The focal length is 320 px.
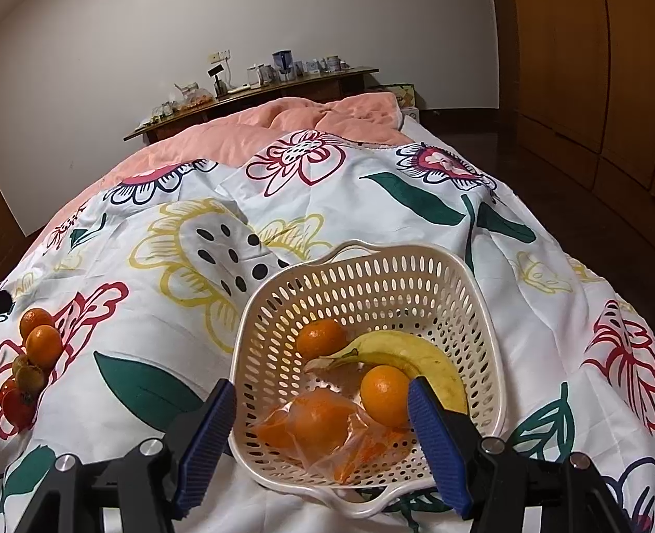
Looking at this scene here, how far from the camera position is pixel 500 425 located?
129mm

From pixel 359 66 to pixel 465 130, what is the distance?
1.214 metres

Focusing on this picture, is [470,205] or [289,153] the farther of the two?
[289,153]

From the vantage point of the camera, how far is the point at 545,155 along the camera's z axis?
1.632 m

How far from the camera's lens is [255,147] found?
67.5 cm

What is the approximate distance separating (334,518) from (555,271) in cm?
33.6

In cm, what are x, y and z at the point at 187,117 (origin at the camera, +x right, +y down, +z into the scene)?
(-108.8, -120.5, 216.1)

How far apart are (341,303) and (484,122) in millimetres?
3408

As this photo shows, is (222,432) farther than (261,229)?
No

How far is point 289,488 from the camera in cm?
13.9

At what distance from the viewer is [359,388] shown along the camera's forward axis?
22.7 cm

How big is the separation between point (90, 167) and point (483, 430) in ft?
11.693

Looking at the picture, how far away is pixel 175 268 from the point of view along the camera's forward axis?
246 mm

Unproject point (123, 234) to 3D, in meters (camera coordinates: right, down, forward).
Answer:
(-0.225, -0.041, 0.303)

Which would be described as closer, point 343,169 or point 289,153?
point 343,169

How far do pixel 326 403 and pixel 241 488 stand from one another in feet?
0.254

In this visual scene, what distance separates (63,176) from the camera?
241.5 cm

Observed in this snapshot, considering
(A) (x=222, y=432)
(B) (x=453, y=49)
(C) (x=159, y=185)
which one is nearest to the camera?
(A) (x=222, y=432)

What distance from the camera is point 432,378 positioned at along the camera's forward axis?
7.48 inches

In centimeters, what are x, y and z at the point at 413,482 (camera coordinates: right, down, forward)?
(4.2, 10.2, 12.4)

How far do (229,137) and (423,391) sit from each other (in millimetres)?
804

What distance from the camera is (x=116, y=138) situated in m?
2.385

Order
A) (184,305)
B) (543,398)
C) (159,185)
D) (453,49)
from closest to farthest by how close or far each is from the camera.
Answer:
1. (543,398)
2. (184,305)
3. (159,185)
4. (453,49)
